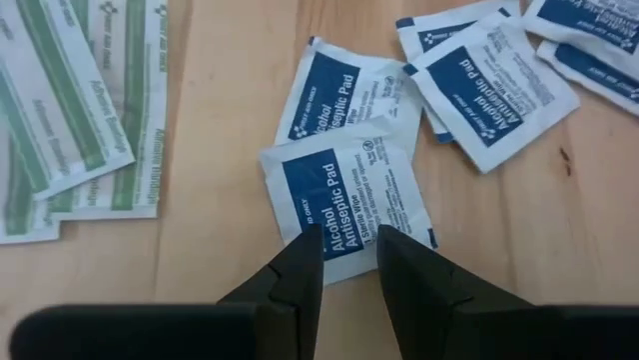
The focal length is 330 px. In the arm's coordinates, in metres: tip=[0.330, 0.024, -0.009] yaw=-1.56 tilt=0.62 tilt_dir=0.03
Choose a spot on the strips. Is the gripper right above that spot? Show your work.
Strips: at (90, 120)
Spot straight below the gripper: (351, 236)
Gap right in the image: about -0.095 m
Gap up in the image: about 0.041 m
Image right, in the arm's axes = (cos(yaw), sin(yaw)) = (cos(-1.56), sin(-1.56)) = (0.011, -1.000)
Image up, in the arm's axes = (-sin(yaw), cos(yaw)) = (1.000, 0.011)
Move = gap right * image right + gap up * image up = -0.095 * (0.011, -1.000) + 0.041 * (1.000, 0.011) = (0.040, 0.095) m
New position = tip + move = (0.330, 0.024) + (0.040, 0.095) = (0.370, 0.119) m
Length of the move = sqrt(0.040^2 + 0.095^2) = 0.103 m
Lined up (within 0.02 m)? 0.103 >= 0.02, so no
